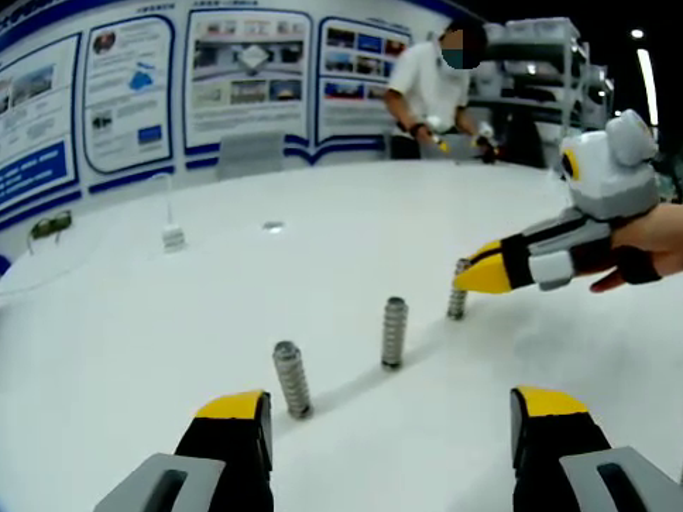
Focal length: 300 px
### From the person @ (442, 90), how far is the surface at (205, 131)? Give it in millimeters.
1561 mm

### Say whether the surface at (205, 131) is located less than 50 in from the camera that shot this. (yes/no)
no

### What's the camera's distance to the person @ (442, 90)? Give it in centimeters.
133.0 cm

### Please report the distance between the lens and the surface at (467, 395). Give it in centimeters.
17.6 cm

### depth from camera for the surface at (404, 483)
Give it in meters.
0.124 m

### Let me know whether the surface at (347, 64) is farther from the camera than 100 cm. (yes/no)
yes

